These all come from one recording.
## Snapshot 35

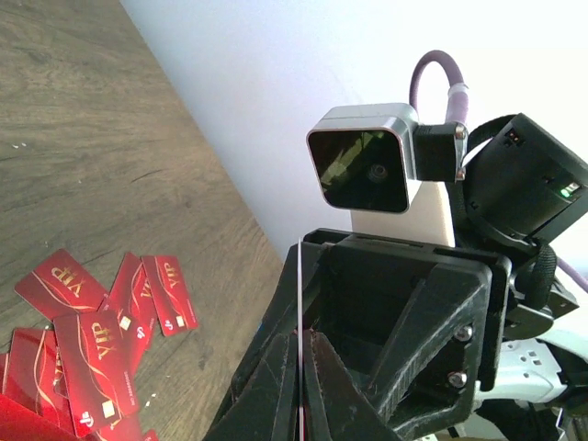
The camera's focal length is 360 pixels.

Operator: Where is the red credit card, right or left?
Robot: Left.
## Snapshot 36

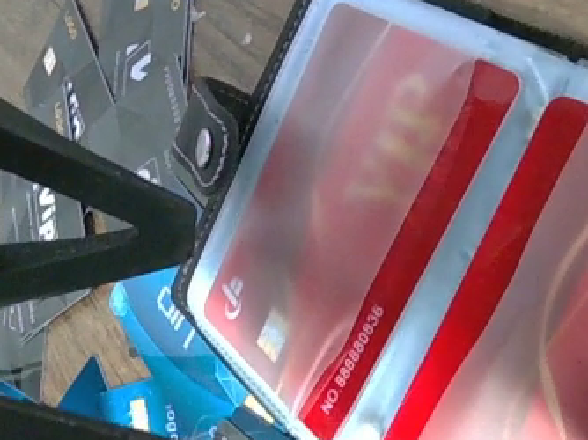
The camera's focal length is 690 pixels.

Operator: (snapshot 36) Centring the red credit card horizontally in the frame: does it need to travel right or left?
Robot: Left.
